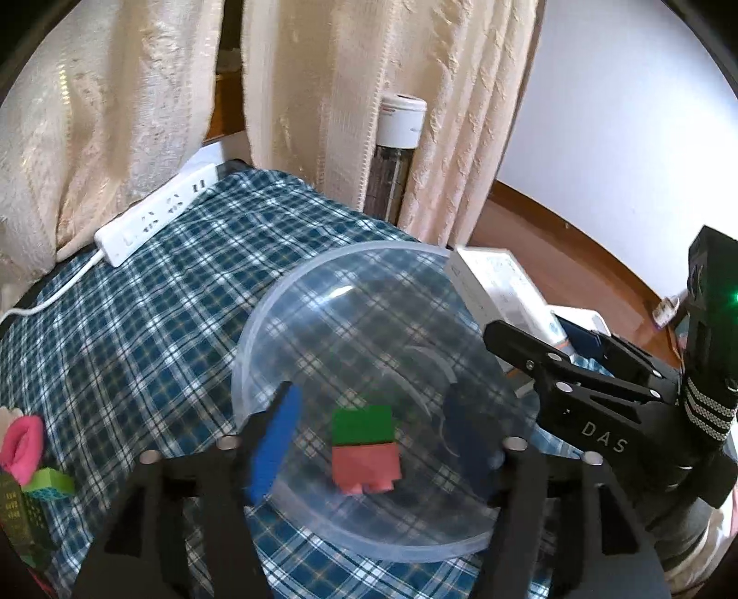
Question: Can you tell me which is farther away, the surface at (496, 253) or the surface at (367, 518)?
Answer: The surface at (496, 253), I'd say.

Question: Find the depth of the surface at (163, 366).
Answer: 7 inches.

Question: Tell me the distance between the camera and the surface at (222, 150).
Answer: Maybe 15 inches.

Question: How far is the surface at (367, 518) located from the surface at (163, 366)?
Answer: It's about 7 inches.

